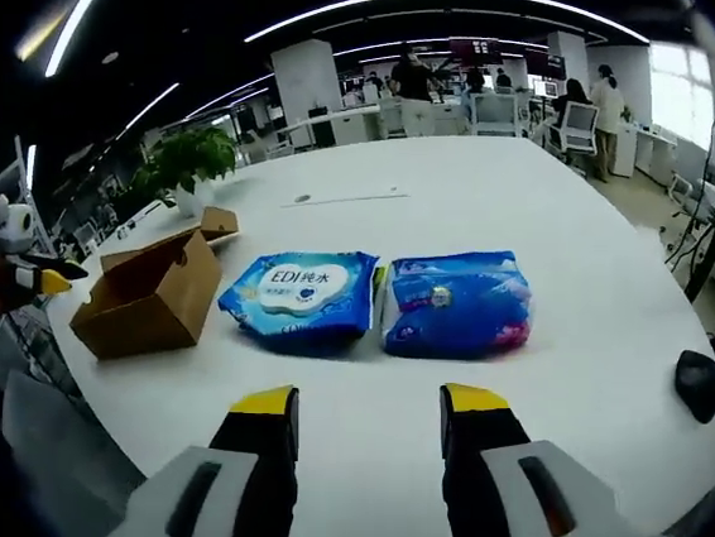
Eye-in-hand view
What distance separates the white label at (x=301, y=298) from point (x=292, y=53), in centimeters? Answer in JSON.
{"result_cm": 607.4}
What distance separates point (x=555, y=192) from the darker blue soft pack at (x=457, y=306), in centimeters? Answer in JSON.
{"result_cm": 44.5}
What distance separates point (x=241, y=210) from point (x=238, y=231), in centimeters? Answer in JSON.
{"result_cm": 17.0}
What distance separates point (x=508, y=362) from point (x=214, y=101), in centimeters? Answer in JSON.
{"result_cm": 682.9}
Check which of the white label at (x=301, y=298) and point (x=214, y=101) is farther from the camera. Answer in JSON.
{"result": "point (x=214, y=101)"}
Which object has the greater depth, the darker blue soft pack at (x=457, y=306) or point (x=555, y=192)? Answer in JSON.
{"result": "point (x=555, y=192)"}
